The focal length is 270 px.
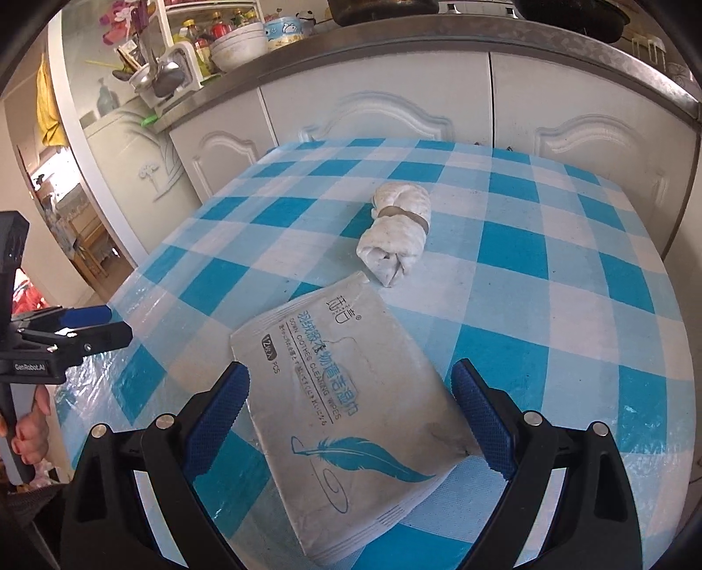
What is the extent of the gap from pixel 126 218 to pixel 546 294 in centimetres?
95.3

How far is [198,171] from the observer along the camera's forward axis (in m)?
0.637

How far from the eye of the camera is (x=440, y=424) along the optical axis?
96 millimetres

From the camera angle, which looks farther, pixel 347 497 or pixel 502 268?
pixel 502 268

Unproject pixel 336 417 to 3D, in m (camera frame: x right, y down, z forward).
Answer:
(-0.007, 0.057, 0.112)

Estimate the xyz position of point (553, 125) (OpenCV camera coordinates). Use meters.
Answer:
(0.291, -0.239, 0.254)

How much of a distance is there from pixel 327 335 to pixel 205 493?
0.388ft

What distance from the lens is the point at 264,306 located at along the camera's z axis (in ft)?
0.606

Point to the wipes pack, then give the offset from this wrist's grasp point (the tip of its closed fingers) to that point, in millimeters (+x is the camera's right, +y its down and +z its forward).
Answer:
(351, 403), offset (-2, 14, -16)

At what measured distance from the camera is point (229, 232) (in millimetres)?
270

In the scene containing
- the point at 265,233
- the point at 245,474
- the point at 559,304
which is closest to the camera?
the point at 245,474

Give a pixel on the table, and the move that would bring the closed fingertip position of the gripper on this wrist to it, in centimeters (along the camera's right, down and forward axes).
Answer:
(549, 263), offset (14.6, -5.7, 3.4)

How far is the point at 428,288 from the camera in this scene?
0.169 meters

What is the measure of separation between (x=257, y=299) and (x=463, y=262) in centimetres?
15.1

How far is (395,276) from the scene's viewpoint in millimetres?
168

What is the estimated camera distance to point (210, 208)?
0.334 meters

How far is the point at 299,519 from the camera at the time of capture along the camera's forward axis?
0.261 ft

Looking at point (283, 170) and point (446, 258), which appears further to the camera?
point (283, 170)

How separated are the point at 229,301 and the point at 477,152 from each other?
0.356 m
